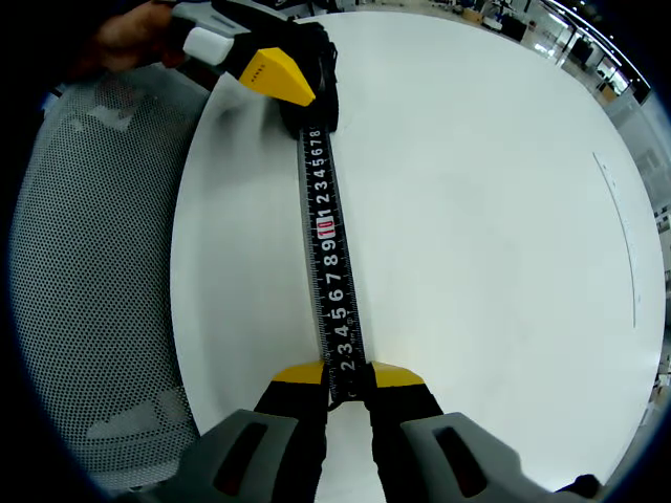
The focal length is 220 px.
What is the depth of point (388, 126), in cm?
16.2
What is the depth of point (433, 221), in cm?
14.2
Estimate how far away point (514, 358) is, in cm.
11.8
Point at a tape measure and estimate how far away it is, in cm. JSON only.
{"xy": [331, 282], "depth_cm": 12.4}
